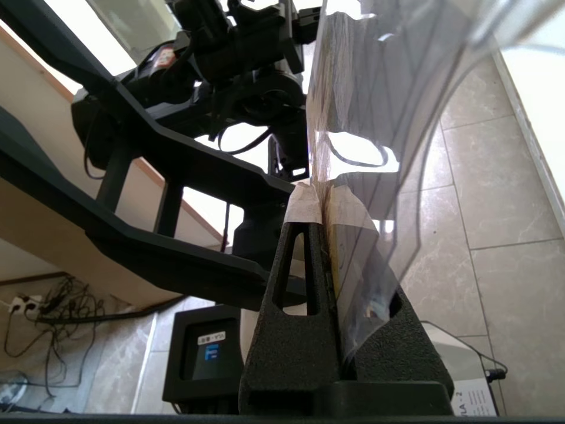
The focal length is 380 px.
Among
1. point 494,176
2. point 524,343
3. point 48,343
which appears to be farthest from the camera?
point 48,343

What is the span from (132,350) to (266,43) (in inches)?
63.33

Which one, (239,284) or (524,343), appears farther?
(524,343)

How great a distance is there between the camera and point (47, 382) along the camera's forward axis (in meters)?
1.81

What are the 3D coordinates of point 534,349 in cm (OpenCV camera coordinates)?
(75.7, 41.3, 113.8)

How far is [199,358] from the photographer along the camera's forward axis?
0.49m

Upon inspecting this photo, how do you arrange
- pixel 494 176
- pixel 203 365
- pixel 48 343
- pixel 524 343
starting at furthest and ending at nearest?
pixel 48 343
pixel 494 176
pixel 524 343
pixel 203 365

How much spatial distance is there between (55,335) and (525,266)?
213.3 centimetres

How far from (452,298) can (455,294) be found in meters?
0.02

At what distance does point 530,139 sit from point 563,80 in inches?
15.72

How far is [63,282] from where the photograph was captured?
2148 millimetres

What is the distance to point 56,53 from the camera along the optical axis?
0.629ft

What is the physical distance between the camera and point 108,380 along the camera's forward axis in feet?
5.47

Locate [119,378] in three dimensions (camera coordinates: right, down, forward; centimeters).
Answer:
(-69.6, 70.9, 165.0)

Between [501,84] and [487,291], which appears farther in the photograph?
[501,84]

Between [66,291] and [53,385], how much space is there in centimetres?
50.2

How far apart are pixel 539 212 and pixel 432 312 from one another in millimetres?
523

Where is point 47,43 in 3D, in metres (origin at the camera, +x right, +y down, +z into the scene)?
(-0.115, -0.082, 0.188)

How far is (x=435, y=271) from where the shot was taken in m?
1.39

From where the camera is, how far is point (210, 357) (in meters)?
0.49

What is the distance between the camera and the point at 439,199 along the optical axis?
1.53 m

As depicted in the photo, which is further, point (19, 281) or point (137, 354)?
point (19, 281)

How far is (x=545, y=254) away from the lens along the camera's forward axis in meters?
1.26
